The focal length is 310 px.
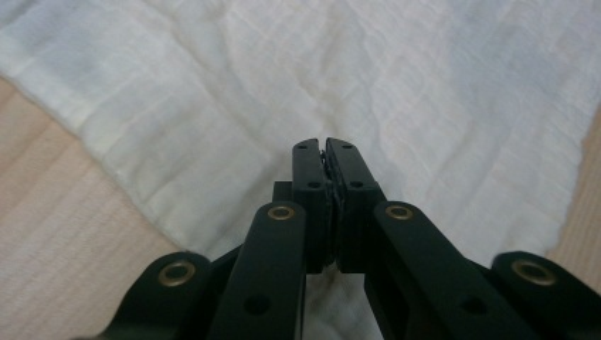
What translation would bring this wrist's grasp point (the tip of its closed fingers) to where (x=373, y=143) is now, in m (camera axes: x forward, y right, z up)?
(0.009, 0.019, 0.012)

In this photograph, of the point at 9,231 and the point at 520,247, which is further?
the point at 520,247

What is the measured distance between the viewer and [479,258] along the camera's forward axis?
0.369ft

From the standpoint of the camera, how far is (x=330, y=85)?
4.98 inches

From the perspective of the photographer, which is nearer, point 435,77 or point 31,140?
point 31,140

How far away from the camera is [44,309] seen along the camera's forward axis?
8.9cm

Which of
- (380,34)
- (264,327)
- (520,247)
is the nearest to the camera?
(264,327)

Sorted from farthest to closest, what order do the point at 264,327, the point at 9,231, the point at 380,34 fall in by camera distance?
the point at 380,34 → the point at 9,231 → the point at 264,327

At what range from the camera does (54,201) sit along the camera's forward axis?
0.321ft

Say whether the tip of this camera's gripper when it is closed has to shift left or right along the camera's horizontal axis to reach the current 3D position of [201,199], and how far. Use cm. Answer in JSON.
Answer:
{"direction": "left", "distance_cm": 4.4}

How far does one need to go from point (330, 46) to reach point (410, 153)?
5.7 cm

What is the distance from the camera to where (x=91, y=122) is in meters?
0.108

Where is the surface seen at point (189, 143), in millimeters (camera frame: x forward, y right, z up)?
(110, -40, 10)

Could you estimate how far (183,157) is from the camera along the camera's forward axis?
108 millimetres

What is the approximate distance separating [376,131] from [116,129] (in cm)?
9.6

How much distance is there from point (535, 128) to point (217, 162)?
0.137 m

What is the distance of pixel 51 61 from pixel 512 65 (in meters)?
0.195

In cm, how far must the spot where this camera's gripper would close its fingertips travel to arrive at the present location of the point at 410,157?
3.5

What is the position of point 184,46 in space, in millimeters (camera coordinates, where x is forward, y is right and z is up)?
(123, -46, 50)

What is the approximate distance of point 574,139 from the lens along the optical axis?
0.447 ft

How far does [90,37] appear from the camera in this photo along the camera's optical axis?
11.8 cm

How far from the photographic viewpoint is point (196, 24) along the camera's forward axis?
12.7 cm

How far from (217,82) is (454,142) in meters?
0.098

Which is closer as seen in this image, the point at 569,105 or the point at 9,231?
the point at 9,231

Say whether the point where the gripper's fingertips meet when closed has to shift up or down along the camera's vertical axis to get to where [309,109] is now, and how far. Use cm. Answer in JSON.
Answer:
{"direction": "up", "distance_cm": 2.6}

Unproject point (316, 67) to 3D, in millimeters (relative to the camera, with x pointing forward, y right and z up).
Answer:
(128, 7, 43)

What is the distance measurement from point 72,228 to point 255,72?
83 mm
